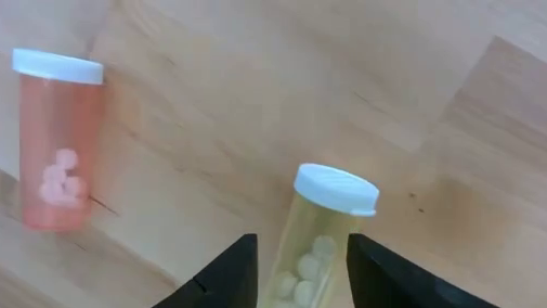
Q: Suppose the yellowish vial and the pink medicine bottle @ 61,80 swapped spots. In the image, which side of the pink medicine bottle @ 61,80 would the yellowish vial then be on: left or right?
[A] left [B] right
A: A
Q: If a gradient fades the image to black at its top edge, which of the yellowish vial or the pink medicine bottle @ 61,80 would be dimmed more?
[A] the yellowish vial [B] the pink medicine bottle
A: B
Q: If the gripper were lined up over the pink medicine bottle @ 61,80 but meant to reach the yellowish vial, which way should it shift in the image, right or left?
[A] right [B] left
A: A
